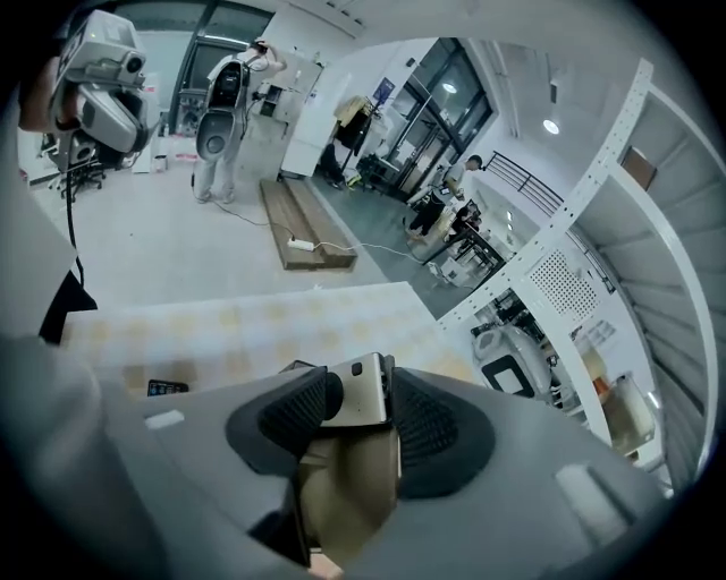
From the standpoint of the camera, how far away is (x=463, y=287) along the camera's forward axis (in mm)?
2366

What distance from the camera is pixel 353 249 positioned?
1678 millimetres

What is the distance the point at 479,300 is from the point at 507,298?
3369 millimetres

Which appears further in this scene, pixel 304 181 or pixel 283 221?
pixel 304 181

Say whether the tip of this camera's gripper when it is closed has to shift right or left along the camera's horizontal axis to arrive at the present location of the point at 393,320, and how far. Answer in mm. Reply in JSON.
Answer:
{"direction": "right", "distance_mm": 88}

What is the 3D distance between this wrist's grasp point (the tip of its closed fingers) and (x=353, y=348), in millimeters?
203

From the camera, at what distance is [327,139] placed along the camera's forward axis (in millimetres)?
2081

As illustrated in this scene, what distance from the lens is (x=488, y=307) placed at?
2.457 meters

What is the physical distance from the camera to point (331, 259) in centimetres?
154.0

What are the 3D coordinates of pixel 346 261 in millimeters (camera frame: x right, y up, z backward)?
(-127, 231, -1645)

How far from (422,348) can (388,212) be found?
122.82 inches

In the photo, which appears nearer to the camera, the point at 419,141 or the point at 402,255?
the point at 402,255

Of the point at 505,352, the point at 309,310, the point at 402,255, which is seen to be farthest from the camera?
the point at 402,255

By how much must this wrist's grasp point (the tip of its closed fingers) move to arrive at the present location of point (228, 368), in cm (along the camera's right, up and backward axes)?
(-16.5, -5.7, -7.4)

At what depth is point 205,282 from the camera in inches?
38.76

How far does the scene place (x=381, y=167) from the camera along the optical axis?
345.4 cm

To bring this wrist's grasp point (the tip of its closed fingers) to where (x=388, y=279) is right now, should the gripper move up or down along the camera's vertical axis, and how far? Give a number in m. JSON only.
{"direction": "up", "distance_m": 0.102}

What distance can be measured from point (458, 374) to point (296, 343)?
41.2 centimetres

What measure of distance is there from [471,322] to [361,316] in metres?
0.794

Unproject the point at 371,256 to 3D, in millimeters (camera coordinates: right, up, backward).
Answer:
(110, 266, -1590)

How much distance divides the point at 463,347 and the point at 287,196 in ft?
8.131

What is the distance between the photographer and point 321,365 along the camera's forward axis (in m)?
0.250

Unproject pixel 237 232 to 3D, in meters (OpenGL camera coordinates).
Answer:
(-1.168, 0.500, -1.411)

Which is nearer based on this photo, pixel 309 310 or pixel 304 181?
pixel 309 310

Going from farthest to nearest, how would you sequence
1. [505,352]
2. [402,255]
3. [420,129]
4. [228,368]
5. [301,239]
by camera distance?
[420,129]
[402,255]
[301,239]
[505,352]
[228,368]

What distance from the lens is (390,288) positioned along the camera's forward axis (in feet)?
1.637

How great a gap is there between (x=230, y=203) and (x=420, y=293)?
233.0 cm
